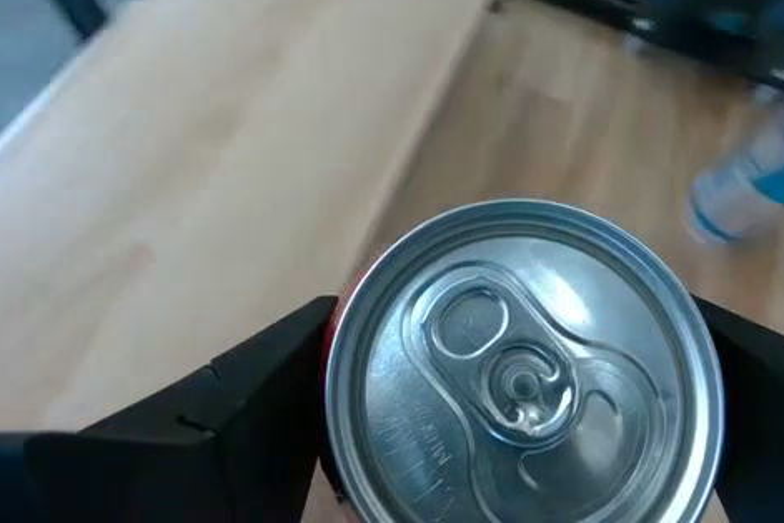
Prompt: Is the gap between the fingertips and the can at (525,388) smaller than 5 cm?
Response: yes

